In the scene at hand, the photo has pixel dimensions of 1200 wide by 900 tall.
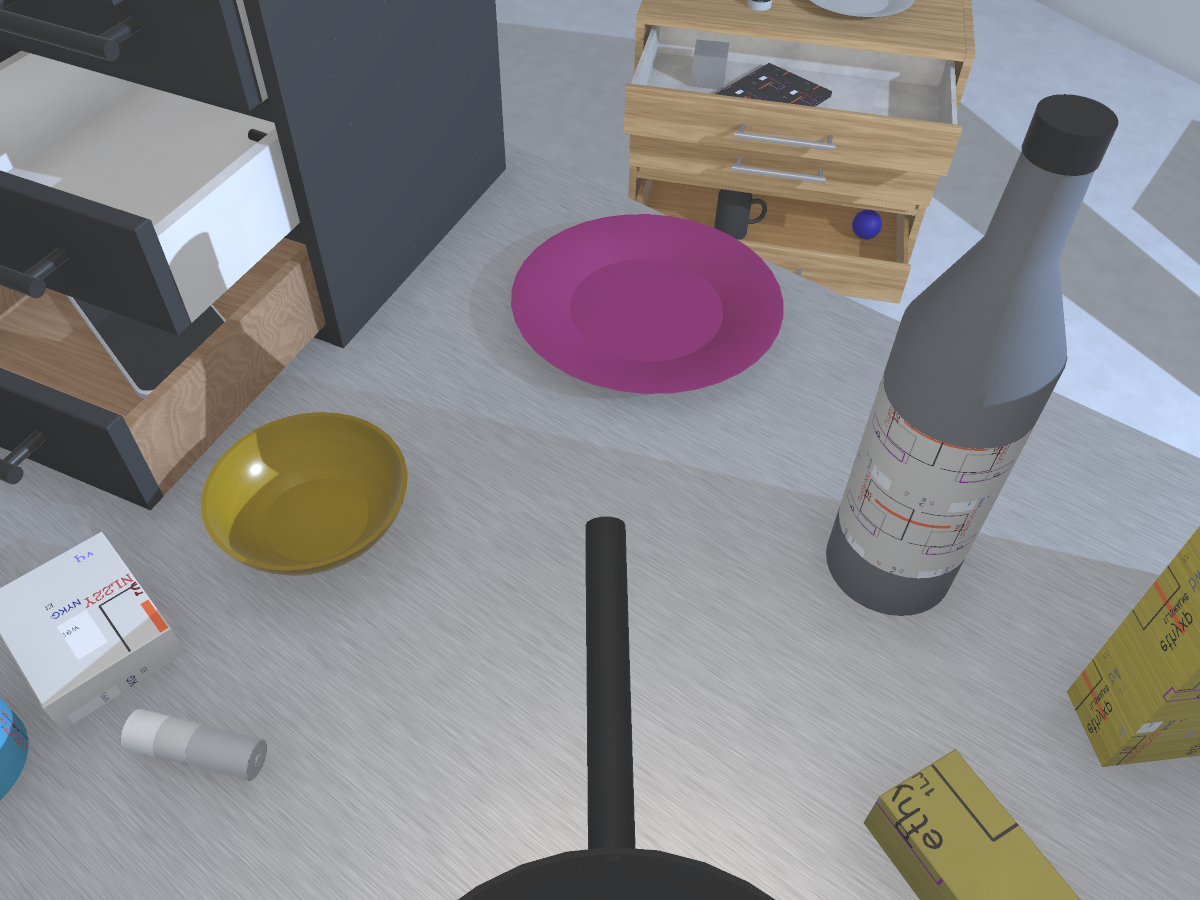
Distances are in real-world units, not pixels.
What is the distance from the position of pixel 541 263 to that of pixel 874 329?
10.16 inches

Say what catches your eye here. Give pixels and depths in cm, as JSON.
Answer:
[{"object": "bottle", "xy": [967, 378], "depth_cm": 43.9}, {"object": "plate", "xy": [647, 304], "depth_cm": 75.0}]

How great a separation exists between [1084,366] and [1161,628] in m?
1.734

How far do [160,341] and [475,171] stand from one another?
0.287 metres

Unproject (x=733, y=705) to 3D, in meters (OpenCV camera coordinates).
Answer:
(0.073, 0.140, 0.541)

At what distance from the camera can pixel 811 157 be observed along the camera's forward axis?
66.54 inches

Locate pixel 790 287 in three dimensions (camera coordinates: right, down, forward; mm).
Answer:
(149, -127, 773)

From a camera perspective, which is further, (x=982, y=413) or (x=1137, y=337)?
(x=1137, y=337)

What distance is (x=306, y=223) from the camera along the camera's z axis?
25.13 inches

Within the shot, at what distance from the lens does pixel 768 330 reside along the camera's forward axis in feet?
2.356

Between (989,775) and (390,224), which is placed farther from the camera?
(390,224)

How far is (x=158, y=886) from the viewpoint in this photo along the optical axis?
0.474 metres

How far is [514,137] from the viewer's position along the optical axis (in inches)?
99.70

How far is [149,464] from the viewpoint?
0.593 meters

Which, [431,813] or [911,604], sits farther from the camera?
[911,604]

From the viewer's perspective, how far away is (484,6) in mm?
746

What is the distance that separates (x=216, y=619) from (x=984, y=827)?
1.388ft

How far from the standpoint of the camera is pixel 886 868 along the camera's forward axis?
0.486 meters
